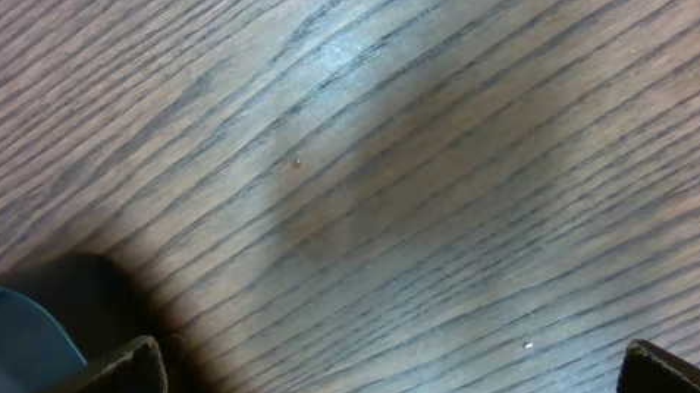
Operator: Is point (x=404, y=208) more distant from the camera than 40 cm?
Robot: No
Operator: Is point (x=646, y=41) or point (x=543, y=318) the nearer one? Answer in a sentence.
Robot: Point (x=646, y=41) sits closer.
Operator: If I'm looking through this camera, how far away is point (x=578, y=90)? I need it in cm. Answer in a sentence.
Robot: The depth is 15.2 cm.
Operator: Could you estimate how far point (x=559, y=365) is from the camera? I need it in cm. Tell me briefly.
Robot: Close to 17.7 cm.
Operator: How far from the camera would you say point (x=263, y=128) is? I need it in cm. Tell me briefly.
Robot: 16.9 cm or so.
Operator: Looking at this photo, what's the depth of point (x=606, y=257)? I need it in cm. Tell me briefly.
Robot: Around 16.5 cm.
